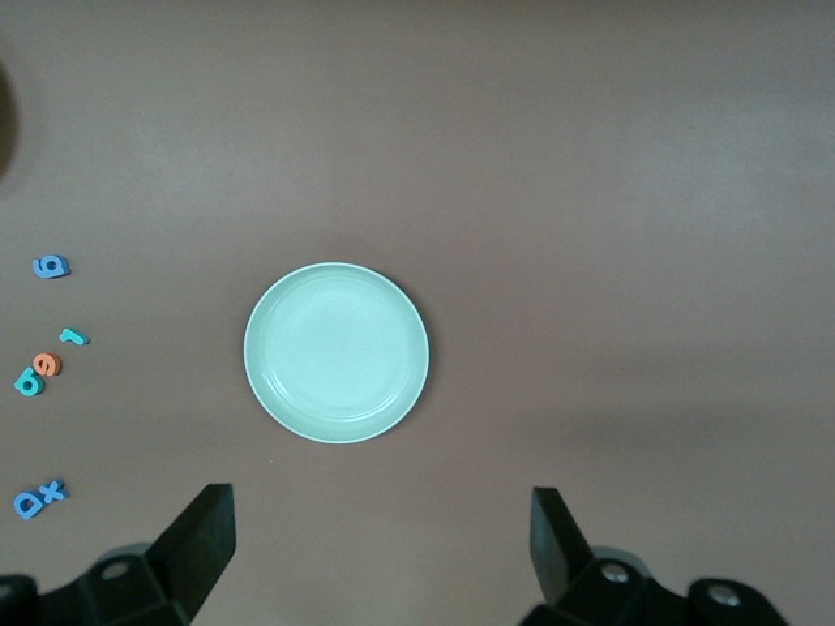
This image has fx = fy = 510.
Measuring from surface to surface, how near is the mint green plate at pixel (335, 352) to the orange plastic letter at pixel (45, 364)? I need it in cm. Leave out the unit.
22
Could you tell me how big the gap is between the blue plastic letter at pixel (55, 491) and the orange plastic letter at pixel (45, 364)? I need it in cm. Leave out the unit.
13
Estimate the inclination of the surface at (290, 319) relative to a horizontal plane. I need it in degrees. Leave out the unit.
13
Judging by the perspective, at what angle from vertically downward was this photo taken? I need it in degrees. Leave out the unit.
8
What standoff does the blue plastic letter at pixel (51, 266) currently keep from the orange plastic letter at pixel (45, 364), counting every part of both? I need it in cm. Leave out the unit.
9
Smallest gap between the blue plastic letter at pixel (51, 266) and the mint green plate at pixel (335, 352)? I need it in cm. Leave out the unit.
21
